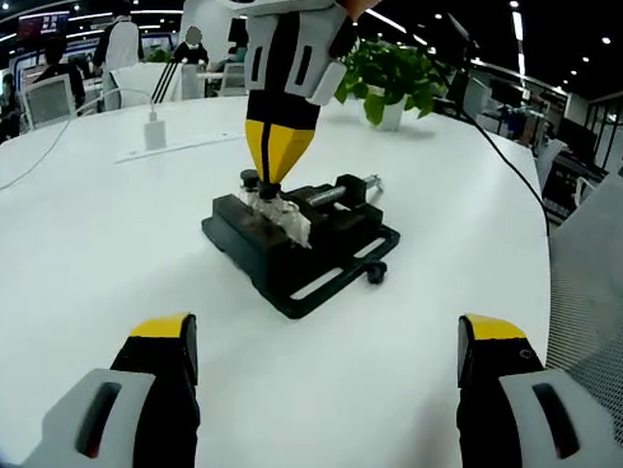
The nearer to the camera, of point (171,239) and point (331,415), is point (331,415).
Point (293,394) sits 13.1 centimetres from the camera.
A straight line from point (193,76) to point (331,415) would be 126.9 centimetres long.
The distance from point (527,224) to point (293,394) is 43.5 centimetres.
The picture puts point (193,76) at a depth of 96.3 centimetres.
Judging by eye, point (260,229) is 18.4 centimetres from the camera.
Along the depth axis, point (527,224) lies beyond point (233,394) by 21.7 centimetres.
